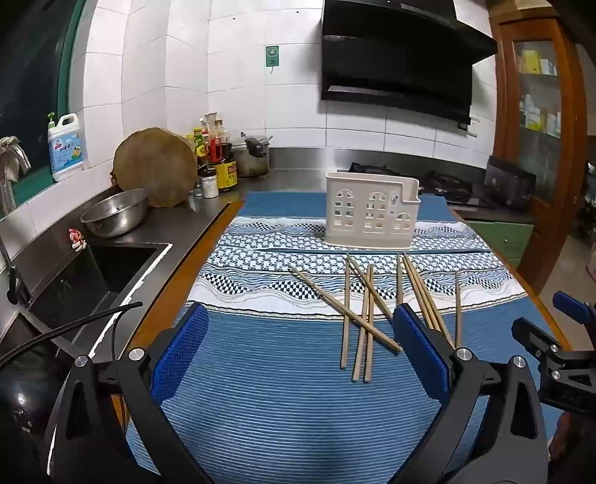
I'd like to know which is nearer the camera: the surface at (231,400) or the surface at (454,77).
the surface at (231,400)
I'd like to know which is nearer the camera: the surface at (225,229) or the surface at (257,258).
the surface at (257,258)
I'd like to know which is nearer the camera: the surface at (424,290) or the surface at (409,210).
the surface at (424,290)
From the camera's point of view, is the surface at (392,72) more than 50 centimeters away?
yes
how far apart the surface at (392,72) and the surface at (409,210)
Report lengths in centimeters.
94.5 centimeters
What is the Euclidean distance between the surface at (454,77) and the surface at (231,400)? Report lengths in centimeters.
156.0 centimeters
